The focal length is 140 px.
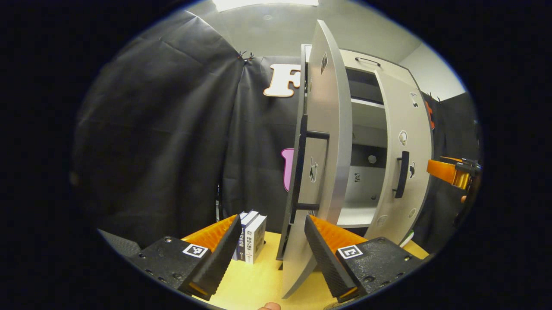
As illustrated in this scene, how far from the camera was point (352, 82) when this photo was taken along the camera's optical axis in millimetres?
435

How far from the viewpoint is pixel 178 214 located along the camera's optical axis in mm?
400

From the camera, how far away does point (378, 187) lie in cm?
53.2

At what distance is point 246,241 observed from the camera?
1.364 feet

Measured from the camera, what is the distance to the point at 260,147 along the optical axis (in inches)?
29.46

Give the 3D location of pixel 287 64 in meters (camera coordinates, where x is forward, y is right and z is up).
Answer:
(0.709, 0.081, 0.686)

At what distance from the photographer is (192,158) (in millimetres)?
486

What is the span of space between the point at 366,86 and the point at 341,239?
644 millimetres

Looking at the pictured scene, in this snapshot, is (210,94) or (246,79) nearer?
(210,94)

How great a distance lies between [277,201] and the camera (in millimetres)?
740

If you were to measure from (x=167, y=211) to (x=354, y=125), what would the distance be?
89.3cm

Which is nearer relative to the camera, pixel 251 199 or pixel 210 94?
pixel 210 94

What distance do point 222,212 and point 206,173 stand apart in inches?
12.34

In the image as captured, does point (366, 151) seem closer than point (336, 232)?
No

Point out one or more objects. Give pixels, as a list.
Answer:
- yellow table (258, 280)

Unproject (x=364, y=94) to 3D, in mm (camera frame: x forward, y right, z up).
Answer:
(506, 434, 348)

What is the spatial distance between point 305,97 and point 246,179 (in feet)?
1.87

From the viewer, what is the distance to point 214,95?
0.56 meters
